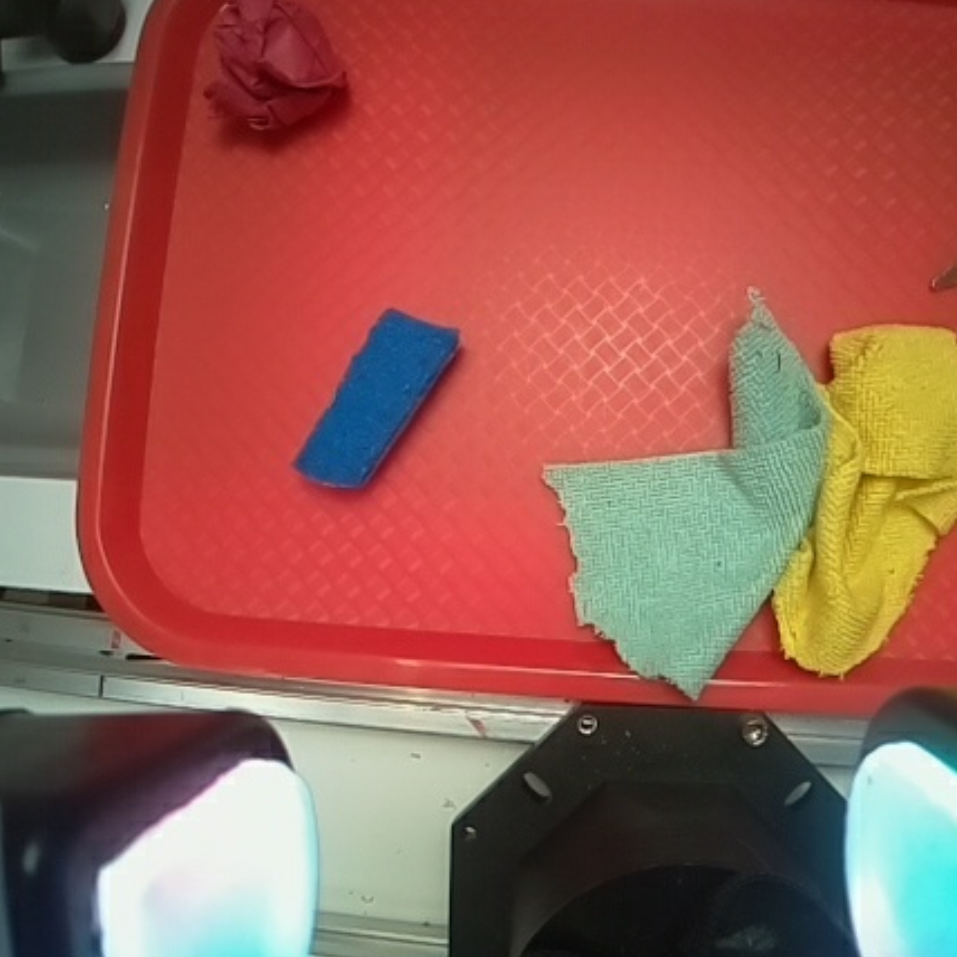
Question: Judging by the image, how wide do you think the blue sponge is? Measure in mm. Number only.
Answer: 29

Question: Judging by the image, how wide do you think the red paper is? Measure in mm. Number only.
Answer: 50

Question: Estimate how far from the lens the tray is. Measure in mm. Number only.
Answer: 285

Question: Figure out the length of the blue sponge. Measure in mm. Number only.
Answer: 69

